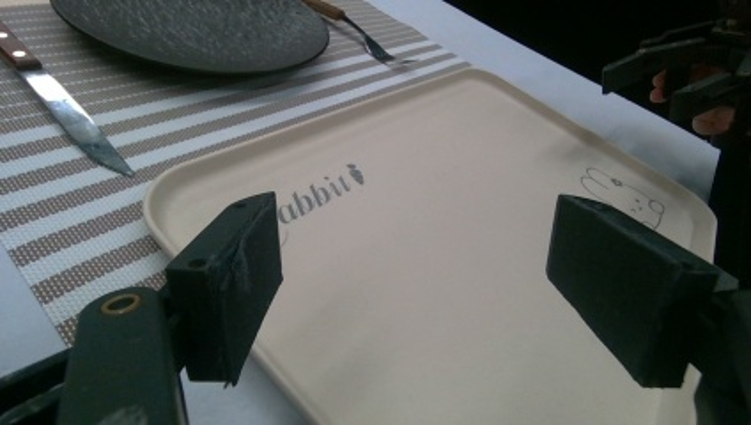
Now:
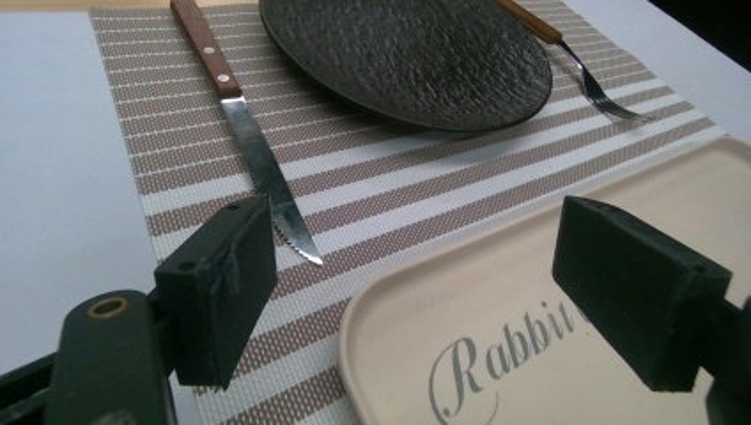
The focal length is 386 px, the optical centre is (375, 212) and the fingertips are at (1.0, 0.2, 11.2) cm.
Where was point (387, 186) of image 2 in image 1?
[192, 122]
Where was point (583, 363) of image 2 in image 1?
[357, 208]
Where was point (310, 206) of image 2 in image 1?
[122, 140]
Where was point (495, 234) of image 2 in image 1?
[283, 134]
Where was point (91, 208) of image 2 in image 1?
out of view
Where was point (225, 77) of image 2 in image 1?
[21, 53]
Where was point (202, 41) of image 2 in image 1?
out of view
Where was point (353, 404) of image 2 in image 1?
[168, 254]
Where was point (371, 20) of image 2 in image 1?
[171, 11]
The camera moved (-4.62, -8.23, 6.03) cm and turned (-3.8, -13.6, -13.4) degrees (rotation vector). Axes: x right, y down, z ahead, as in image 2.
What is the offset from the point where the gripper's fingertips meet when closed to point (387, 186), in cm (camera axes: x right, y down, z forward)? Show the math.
Same point in image 1: (192, 122)
Lens distortion: small
With the camera's turn undone = (192, 122) rotated by (3.8, 13.6, 13.4) degrees = (318, 74)
Parallax in y = 74 - 186 = -112 px
Pixels from centre = 74 - 212 = -138 px
Depth = (focal length * move down - pixels from centre * move ahead) / parallax = (386 * (-8.23) - (-138) * 6.03) / (-112) = (-3176.78 - (-832.14)) / (-112) = -2344.64 / (-112) = 20.9 cm
Right of the camera = (x - centre x) * depth / focal length = (387 - 375) * 20.9 / 386 = 0.6 cm
Down from the camera = (y - centre y) * depth / focal length = (186 - 212) * 20.9 / 386 = -1.4 cm
Offset = (right, down, depth) - fingertips = (0.6, -1.4, 20.9) - (1.0, 0.2, 11.2) = (-0.4, -1.6, 9.7) cm
Would the fingertips close on that exact spot? no
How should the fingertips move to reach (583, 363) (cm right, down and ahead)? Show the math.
Same point in image 1: (357, 208)
Lens distortion: small
With the camera's turn undone = (357, 208) rotated by (3.8, 13.6, 13.4) degrees = (453, 189)
Parallax in y = 189 - 363 = -174 px
Pixels from centre = 189 - 212 = -23 px
Depth = (focal length * move down - pixels from centre * move ahead) / parallax = (386 * (-8.23) - (-23) * 6.03) / (-174) = (-3176.78 - (-138.69)) / (-174) = -3038.09 / (-174) = 17.5 cm
Right of the camera = (x - centre x) * depth / focal length = (583 - 375) * 17.5 / 386 = 9.4 cm
Down from the camera = (y - centre y) * depth / focal length = (363 - 212) * 17.5 / 386 = 6.8 cm
Offset = (right, down, depth) - fingertips = (9.4, 6.8, 17.5) - (1.0, 0.2, 11.2) = (8.4, 6.6, 6.3) cm
Would the fingertips close on that exact spot? no
